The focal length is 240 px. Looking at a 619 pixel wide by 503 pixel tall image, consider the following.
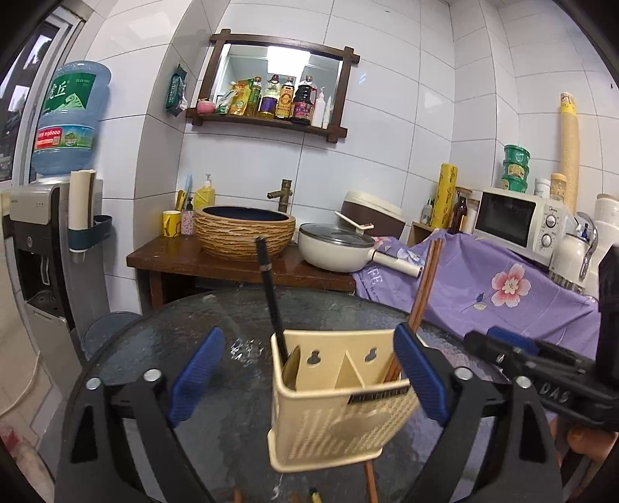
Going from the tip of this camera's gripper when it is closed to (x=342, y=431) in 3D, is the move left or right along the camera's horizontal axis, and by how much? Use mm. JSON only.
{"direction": "right", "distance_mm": 28}

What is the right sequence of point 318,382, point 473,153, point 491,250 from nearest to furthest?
point 318,382, point 491,250, point 473,153

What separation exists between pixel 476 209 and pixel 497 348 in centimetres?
108.6

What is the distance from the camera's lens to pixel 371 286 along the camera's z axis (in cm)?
80.3

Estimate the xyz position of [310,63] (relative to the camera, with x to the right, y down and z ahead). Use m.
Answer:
(0.008, -1.019, 0.911)

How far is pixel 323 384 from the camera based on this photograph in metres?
0.216

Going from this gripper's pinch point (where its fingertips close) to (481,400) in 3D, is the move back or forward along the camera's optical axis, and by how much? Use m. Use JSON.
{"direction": "back", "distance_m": 0.075}

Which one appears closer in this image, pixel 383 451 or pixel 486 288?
pixel 383 451

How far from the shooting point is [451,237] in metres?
0.954

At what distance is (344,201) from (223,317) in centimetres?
79.6

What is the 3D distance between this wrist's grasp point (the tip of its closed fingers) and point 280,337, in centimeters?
6.2

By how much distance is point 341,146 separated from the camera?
1084 millimetres

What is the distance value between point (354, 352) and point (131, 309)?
935mm

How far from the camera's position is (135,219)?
669 mm

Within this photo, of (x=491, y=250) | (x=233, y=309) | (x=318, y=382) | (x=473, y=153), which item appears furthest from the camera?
(x=473, y=153)

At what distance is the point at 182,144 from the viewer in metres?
0.940

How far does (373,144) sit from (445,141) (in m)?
0.510

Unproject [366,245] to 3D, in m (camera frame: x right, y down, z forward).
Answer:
(0.196, -0.052, 0.797)

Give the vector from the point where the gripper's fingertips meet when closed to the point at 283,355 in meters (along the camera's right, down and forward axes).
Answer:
(-0.020, 0.041, 0.049)

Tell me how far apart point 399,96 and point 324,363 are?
1394mm

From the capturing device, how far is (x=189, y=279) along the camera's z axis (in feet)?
3.128

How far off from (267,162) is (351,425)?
3.623 feet

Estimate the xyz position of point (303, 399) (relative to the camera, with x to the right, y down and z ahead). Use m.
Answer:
(-0.003, 0.088, 0.133)

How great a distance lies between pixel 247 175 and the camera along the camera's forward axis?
1056 millimetres

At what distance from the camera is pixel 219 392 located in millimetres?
278

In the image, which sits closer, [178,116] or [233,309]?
[233,309]

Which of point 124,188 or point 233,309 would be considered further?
point 124,188
